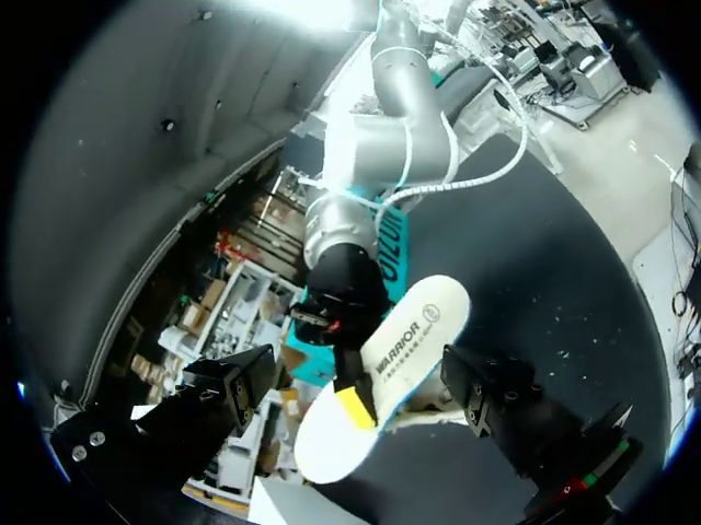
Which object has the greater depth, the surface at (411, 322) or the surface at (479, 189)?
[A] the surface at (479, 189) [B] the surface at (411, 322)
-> A
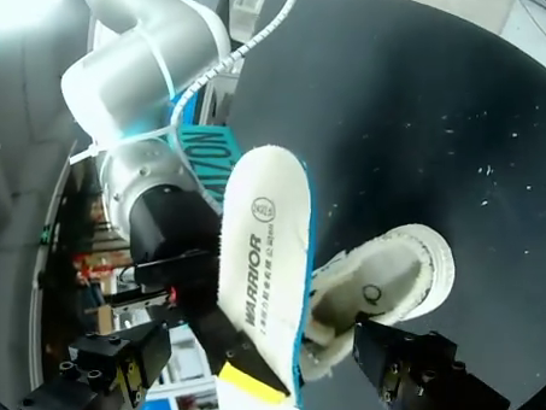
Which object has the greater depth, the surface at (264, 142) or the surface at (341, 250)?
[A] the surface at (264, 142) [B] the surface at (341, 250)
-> A
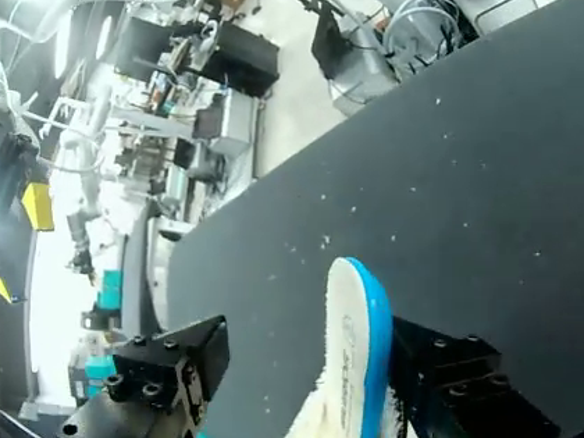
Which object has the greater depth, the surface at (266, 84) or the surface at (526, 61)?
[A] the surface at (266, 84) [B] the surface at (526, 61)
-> A
